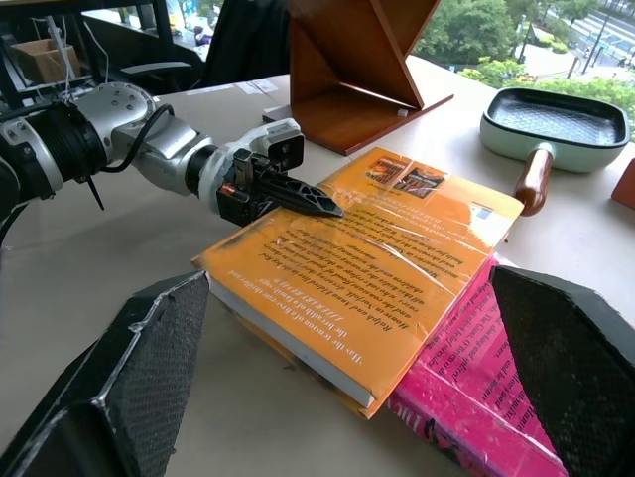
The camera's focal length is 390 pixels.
please estimate depth for the book at (377,269)
[cm]
26.5
For this image, determine the depth of the spot at (382,111). [cm]
58.3
How far does the spot at (560,95) lie from the point of view of this shot (cm)?
53.4
